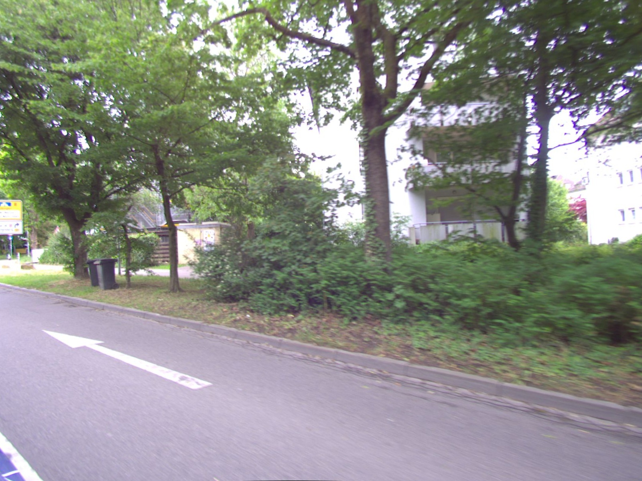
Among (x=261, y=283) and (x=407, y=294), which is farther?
(x=261, y=283)

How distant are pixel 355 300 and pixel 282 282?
1463mm

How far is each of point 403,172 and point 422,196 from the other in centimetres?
147

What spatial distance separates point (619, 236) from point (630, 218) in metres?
1.72

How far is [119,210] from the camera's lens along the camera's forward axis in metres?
14.8

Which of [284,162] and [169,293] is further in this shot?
[169,293]

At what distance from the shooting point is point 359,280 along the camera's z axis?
20.5 feet

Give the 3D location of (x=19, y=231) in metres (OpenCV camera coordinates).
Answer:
(-15.79, -0.44, 20.05)

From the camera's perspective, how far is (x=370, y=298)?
20.8 feet

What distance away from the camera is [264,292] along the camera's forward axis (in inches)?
305

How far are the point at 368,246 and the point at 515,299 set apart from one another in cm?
223

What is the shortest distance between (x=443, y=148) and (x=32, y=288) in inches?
601

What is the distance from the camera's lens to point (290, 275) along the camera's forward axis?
23.3 ft

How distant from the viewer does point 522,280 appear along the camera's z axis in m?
5.21

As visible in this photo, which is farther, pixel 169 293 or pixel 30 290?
pixel 30 290

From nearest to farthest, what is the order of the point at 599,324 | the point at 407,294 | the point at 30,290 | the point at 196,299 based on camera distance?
1. the point at 599,324
2. the point at 407,294
3. the point at 196,299
4. the point at 30,290

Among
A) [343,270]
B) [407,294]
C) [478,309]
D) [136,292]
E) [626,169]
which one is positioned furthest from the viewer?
[626,169]

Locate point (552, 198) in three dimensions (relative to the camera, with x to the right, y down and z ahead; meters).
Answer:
(3.51, -0.63, 6.33)

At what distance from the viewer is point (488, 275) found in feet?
18.1

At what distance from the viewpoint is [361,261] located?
657 centimetres

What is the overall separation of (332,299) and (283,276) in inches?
43.6

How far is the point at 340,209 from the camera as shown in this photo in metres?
7.61

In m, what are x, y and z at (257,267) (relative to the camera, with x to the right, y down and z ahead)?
(-1.38, 0.57, 8.60)
